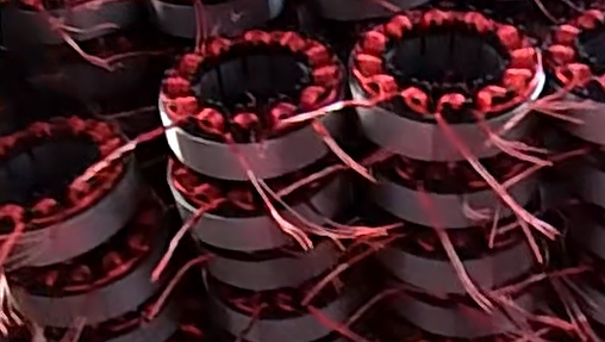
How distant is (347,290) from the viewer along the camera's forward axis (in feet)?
1.410

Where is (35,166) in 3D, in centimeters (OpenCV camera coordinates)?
(-14.1, -0.3, 42.8)

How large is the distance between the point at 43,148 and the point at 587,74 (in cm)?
27.4

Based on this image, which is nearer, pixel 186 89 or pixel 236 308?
pixel 186 89

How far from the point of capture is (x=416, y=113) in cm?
34.7

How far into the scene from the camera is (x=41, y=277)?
0.392 metres

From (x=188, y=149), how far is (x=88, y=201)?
5.4 centimetres

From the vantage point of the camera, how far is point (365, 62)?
14.70 inches

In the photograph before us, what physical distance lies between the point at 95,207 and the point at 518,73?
204 mm

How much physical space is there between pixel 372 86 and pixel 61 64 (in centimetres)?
21.3

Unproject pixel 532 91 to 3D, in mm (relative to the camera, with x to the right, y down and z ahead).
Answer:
(101, -35, 357)

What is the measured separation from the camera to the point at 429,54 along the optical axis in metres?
0.409

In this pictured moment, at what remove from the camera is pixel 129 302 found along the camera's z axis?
0.407 m

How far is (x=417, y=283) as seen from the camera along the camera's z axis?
0.405 metres

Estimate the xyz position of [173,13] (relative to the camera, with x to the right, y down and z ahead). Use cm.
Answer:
(-7.5, -9.1, 47.1)

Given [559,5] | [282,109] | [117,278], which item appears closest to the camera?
[282,109]

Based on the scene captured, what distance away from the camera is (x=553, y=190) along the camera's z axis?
41.0cm

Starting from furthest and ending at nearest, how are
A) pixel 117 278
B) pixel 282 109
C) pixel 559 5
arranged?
pixel 559 5
pixel 117 278
pixel 282 109

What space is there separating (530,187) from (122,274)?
206 millimetres

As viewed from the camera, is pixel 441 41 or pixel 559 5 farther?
pixel 559 5

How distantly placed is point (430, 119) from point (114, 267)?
0.556ft

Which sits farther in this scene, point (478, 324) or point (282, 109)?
point (478, 324)

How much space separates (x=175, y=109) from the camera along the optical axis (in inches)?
14.53
